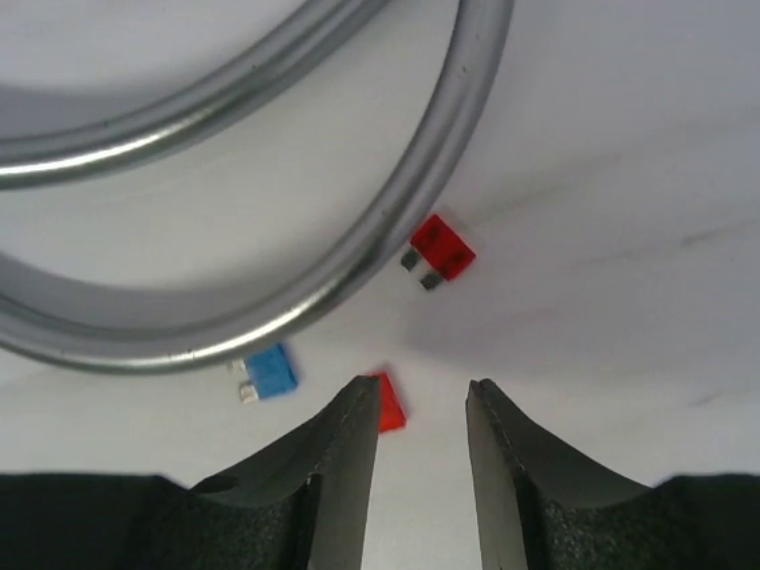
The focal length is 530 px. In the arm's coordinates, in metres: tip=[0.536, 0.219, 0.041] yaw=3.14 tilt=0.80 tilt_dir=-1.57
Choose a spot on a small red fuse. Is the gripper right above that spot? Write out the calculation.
Small red fuse: pixel (394, 419)
Going straight down, the gripper lands at: (415, 376)
Offset right in the image: about -0.007 m
Offset up in the image: about -0.013 m
Image right, in the arm's axes = (cos(yaw), sin(yaw)) = (cos(3.14), sin(3.14)) = (-1.000, 0.002)
Image up, in the arm's axes = (-sin(yaw), cos(yaw)) = (-0.002, -1.000)
Move = offset right * image right + offset up * image up = -0.007 * (-1.000, 0.002) + (-0.013) * (-0.002, -1.000) = (0.007, 0.013) m
Goal = tip + move = (0.536, 0.219) + (0.007, 0.013) = (0.543, 0.232) m
Length of the move = sqrt(0.007^2 + 0.013^2) = 0.015 m
Lined up (within 0.02 m)? 0.015 < 0.02, so yes
